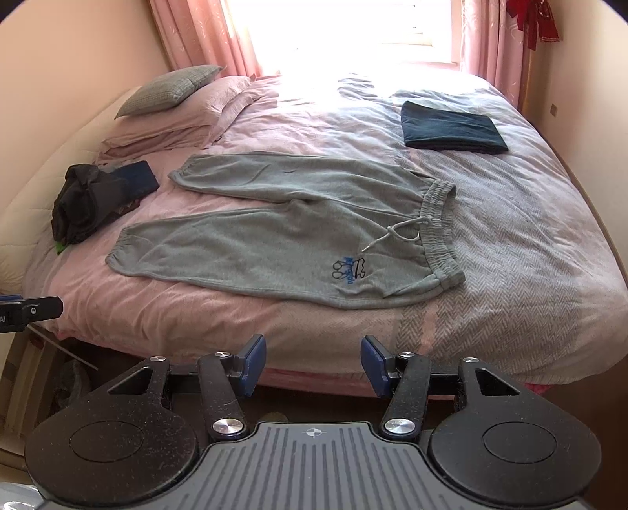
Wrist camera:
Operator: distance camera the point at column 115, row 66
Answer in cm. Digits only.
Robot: 126.3
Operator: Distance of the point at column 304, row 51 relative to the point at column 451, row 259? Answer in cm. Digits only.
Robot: 200.6
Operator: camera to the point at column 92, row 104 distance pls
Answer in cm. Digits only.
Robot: 119.2
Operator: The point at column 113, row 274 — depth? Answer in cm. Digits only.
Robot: 63.1
